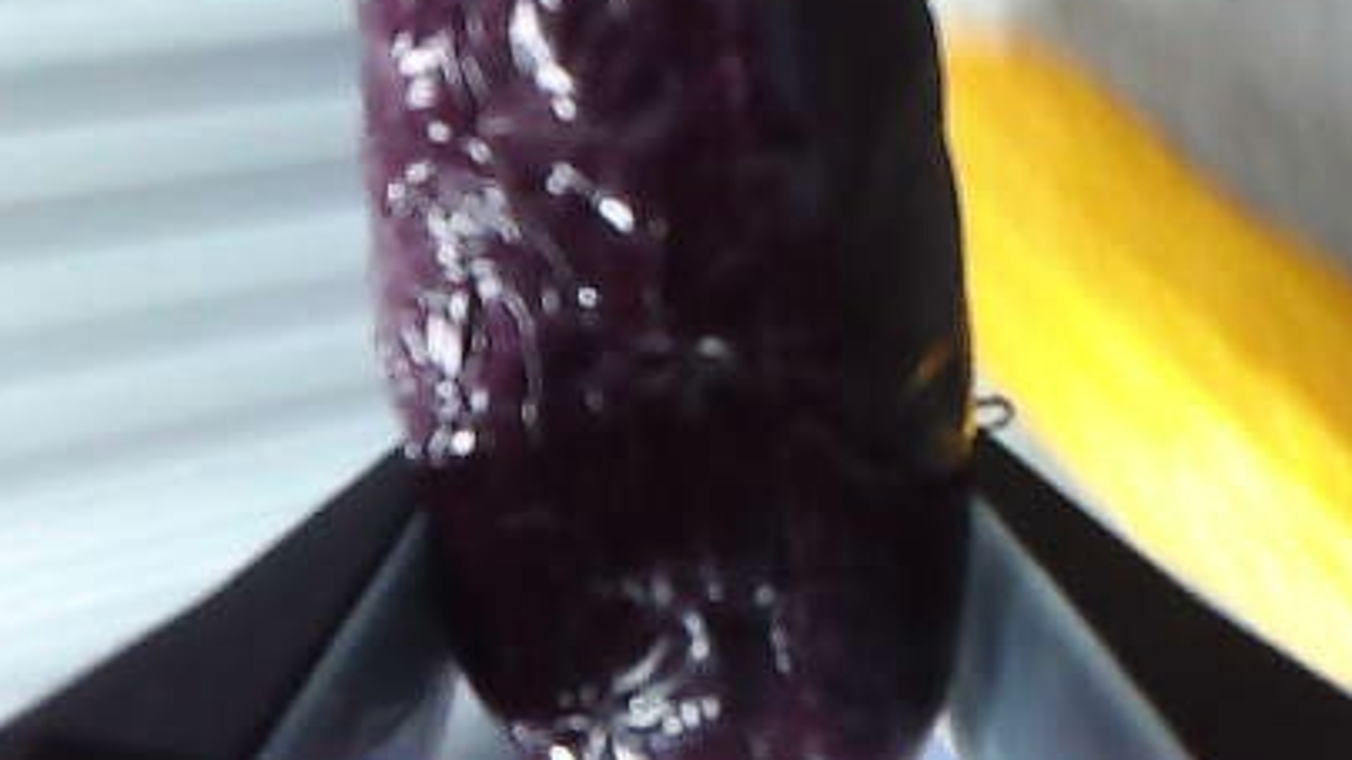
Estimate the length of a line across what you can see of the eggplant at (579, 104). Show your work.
True span ≈ 3.8 cm
Opposite edges: (366, 125), (939, 71)
Apparent span = √((939 − 366)² + (125 − 71)²) = 576 px
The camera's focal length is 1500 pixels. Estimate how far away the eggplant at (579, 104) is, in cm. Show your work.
Depth = focal length × true span ÷ apparent span = 1500 × 3.8 ÷ 576 = 9.9 cm
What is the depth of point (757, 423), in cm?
9.7
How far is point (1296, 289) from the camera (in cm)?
21.2
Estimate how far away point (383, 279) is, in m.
0.102
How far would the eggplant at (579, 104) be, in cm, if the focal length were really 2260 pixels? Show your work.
Depth = focal length × true span ÷ apparent span = 2260 × 3.8 ÷ 576 = 14.9 cm
